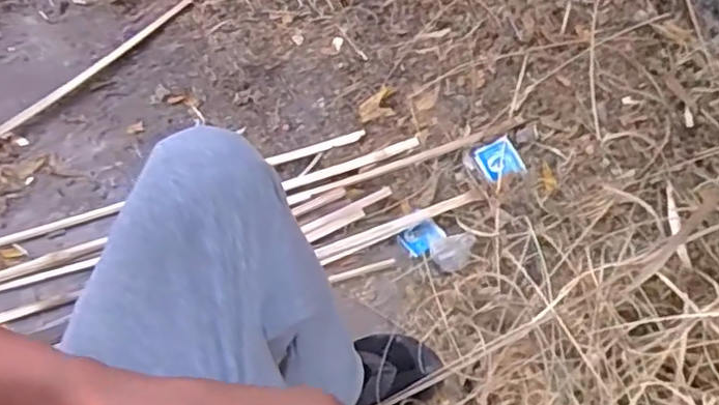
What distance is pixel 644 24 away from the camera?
1.10 metres

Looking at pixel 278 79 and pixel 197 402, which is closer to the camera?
pixel 197 402

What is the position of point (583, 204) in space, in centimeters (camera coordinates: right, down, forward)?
(32.3, 0.3, 99.4)

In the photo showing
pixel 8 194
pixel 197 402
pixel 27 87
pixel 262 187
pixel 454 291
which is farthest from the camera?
pixel 27 87

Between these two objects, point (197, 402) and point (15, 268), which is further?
point (15, 268)

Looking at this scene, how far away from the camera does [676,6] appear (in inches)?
43.77

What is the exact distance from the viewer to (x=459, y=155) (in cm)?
106.1

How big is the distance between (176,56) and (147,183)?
757 millimetres

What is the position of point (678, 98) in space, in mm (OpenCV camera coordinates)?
(490, -159, 1061)

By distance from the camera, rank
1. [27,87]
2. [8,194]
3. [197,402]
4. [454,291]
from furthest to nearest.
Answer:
[27,87] → [8,194] → [454,291] → [197,402]

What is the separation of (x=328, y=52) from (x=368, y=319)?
1.553ft

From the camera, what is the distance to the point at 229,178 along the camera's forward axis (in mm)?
497

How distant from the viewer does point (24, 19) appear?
1.28 m

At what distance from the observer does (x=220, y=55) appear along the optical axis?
1194mm

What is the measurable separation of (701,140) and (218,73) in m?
0.78

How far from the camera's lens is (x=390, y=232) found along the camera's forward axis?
40.23 inches

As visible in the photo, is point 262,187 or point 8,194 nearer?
point 262,187

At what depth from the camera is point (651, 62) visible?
43.06 inches

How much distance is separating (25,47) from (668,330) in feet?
3.75

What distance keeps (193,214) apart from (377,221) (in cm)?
56.5

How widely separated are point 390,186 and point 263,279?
0.52 metres

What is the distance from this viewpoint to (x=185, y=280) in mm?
490

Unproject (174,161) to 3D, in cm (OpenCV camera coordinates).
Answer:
(-13.6, -3.0, 50.7)
